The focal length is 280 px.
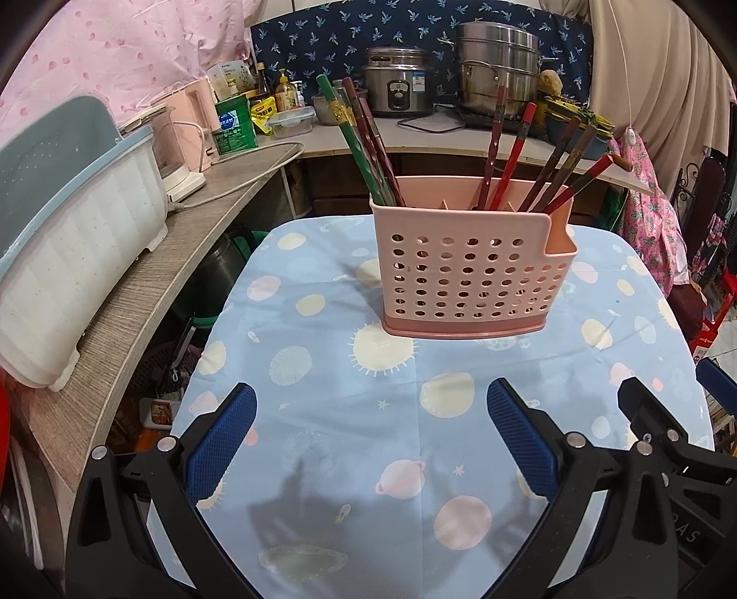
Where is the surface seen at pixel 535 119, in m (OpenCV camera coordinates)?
(0.557, -0.603, 0.687)

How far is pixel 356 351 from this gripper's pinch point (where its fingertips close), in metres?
0.154

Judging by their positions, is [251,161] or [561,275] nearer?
[561,275]

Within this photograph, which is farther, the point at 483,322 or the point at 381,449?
the point at 483,322

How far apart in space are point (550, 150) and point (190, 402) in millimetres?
967

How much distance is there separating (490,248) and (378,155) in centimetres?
11.7

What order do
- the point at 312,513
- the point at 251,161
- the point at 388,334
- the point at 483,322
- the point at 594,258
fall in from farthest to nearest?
1. the point at 251,161
2. the point at 594,258
3. the point at 388,334
4. the point at 483,322
5. the point at 312,513

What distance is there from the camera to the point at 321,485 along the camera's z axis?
0.196m

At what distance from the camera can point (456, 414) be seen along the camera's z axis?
0.227 meters

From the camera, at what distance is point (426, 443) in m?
0.213

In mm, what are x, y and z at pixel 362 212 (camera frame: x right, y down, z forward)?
(-21, -275, 873)

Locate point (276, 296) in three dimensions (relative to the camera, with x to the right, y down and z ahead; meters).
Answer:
(-0.117, -0.002, 0.345)

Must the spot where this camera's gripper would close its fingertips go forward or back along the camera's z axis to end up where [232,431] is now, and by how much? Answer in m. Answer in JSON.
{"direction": "back", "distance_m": 0.045}

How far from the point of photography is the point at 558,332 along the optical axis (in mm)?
266

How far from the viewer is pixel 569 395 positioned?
0.216 metres

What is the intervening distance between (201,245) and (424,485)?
38.8 centimetres

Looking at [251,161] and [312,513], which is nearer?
[312,513]

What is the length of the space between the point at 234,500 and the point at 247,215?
695 millimetres

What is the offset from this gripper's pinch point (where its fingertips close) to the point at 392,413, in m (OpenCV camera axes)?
(0.020, 0.066, 0.105)

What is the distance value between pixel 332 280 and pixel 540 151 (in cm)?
67.6

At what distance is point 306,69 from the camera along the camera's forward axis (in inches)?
35.69

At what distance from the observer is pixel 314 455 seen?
0.701ft

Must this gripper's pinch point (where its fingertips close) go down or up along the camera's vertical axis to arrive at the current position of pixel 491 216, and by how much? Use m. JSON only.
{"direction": "up", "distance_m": 0.092}

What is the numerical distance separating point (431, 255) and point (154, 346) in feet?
2.162

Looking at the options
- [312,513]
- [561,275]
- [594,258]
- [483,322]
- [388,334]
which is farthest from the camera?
[594,258]

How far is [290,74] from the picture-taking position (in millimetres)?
928

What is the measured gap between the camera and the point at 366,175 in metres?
0.192
